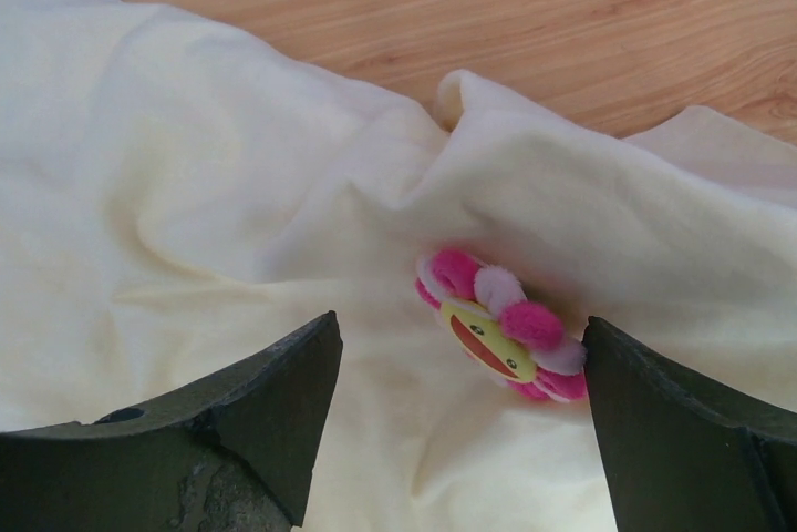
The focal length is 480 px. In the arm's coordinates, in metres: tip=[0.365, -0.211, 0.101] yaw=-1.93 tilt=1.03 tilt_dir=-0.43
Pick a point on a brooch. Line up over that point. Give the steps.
Brooch: pixel (498, 337)
Going straight down, the gripper lands at: (460, 326)
Gap right in the picture: about 0.011 m
Gap up in the picture: about -0.003 m
Picture right, in the arm's axes = (cos(yaw), sin(yaw)) = (cos(-1.93), sin(-1.93)) = (-0.352, -0.936)
Picture up, in the arm's axes = (-sin(yaw), cos(yaw)) = (0.936, -0.352)
Move = gap right * picture right + gap up * picture up = 0.011 * (-0.352, -0.936) + (-0.003) * (0.936, -0.352) = (-0.007, -0.009) m
Target = tip + move = (0.365, -0.211) + (-0.007, -0.009) = (0.358, -0.220) m
Length of the move = sqrt((-0.007)^2 + (-0.009)^2) = 0.011 m
Lined up already (within 0.02 m)? 0.011 < 0.02, so yes
